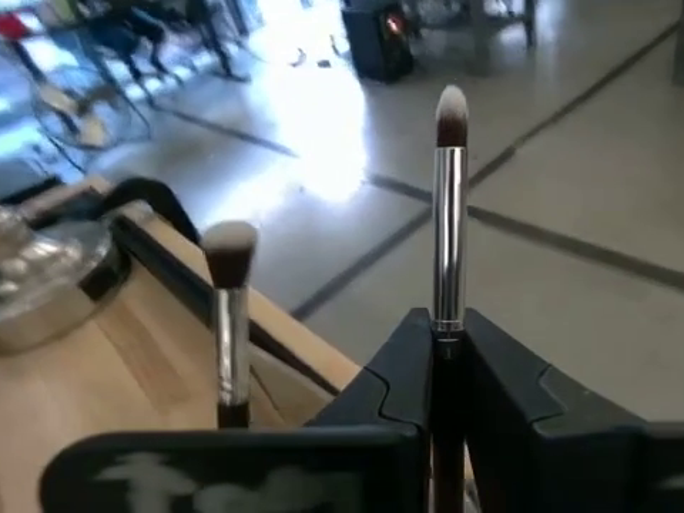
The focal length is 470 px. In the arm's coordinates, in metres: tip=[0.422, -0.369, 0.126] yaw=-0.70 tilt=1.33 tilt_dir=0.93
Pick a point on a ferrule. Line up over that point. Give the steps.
Ferrule: at (449, 257)
Where the gripper would land: (451, 331)
Error right in the image ≈ 0.003 m
Error up in the image ≈ -0.001 m
Image right, in the arm's axes = (cos(yaw), sin(yaw)) = (cos(-0.70), sin(-0.70)) = (0.765, -0.644)
Image up, in the arm's axes = (-sin(yaw), cos(yaw)) = (0.644, 0.765)
Move = error right × image right + error up × image up = 0.003 × (0.765, -0.644) + (-0.001) × (0.644, 0.765) = (0.002, -0.003) m
Target = tip + move = (0.422, -0.369) + (0.002, -0.003) = (0.424, -0.372) m
Length of the move = √(0.002² + (-0.003)²) = 0.004 m
Lined up to begin with (within 0.02 m)? 0.004 < 0.02, so yes
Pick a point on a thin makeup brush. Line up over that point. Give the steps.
Thin makeup brush: at (449, 228)
Where the gripper would land: (451, 331)
Error right in the image ≈ 0.004 m
Error up in the image ≈ 0.002 m
Image right, in the arm's axes = (cos(yaw), sin(yaw)) = (cos(-0.70), sin(-0.70)) = (0.765, -0.644)
Image up, in the arm's axes = (-sin(yaw), cos(yaw)) = (0.644, 0.765)
Move = error right × image right + error up × image up = 0.004 × (0.765, -0.644) + 0.002 × (0.644, 0.765) = (0.004, -0.001) m
Target = tip + move = (0.422, -0.369) + (0.004, -0.001) = (0.426, -0.370) m
Length of the move = √(0.004² + (-0.001)²) = 0.004 m
Lined up to begin with (within 0.02 m)? 0.004 < 0.02, so yes
